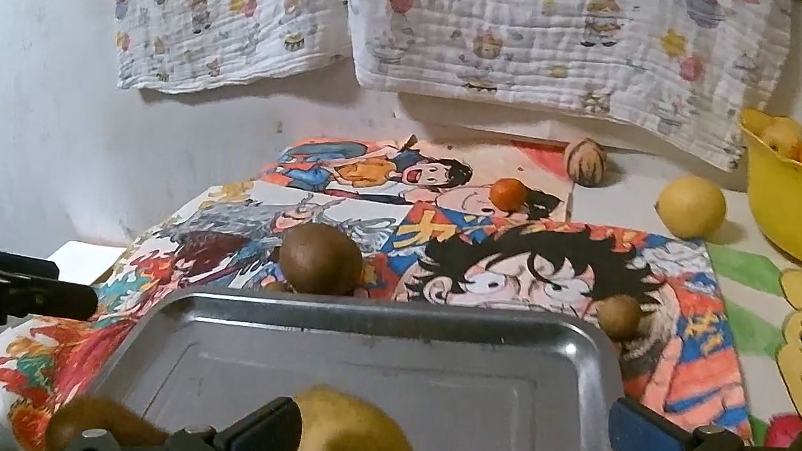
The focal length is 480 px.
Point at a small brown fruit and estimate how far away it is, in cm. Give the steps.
Pixel: (619, 316)
Edge pixels: (613, 296), (628, 341)
Size in pixels = sqrt((628 - 613)^2 + (341 - 296)^2) = 47 px
True size ≈ 2.9 cm
Distance from the camera = focal length * true size / size in pixels = 480 * 2.9 / 47 = 29.6 cm
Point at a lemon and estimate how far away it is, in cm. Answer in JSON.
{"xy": [691, 207], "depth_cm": 36.6}
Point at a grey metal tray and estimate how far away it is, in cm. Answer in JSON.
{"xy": [385, 357], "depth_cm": 27.4}
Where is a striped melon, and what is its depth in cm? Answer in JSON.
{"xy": [586, 161], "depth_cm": 47.2}
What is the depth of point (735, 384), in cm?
22.7
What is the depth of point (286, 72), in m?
0.541
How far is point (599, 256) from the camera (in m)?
0.366
